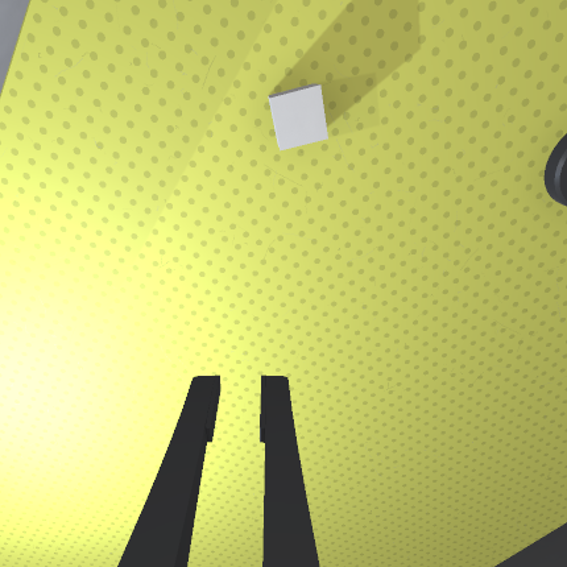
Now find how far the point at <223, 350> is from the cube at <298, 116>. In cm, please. 29.4
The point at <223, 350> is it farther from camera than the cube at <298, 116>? yes
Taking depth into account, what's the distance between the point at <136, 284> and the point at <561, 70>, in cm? 47.8
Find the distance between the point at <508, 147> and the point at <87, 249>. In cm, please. 45.7
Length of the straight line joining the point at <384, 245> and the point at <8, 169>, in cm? 40.6
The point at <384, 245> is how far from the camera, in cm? 47.7
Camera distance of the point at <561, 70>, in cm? 41.1
